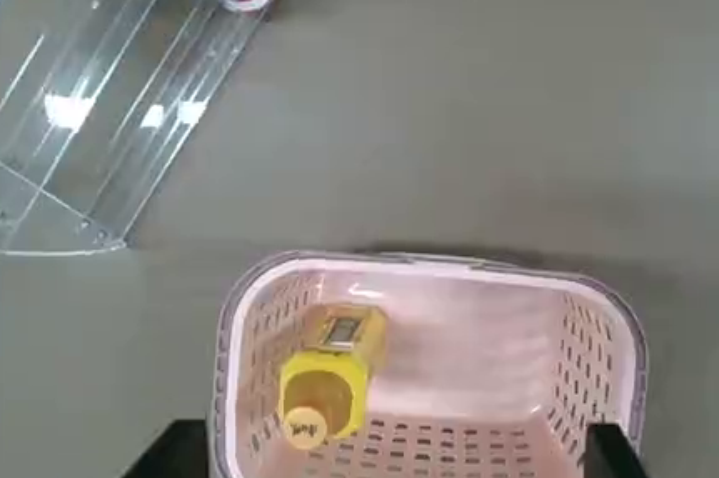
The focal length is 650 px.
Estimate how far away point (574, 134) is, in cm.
60.7
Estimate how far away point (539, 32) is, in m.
0.599
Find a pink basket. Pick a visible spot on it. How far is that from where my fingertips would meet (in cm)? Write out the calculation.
Where the fingertips would meet: at (400, 432), depth ≈ 15.6 cm
Pink basket: at (507, 358), depth ≈ 61.6 cm
Forward = object depth - fingertip depth = 61.6 - 15.6 = 46.0 cm
Right of the fingertips ≈ 7.8 cm
Down from the fingertips ≈ 7.9 cm
Distance = √(forward² + right² + down²) = √(46.0² + 7.8² + 7.9²) = 47.3 cm
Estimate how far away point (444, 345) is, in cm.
61.6
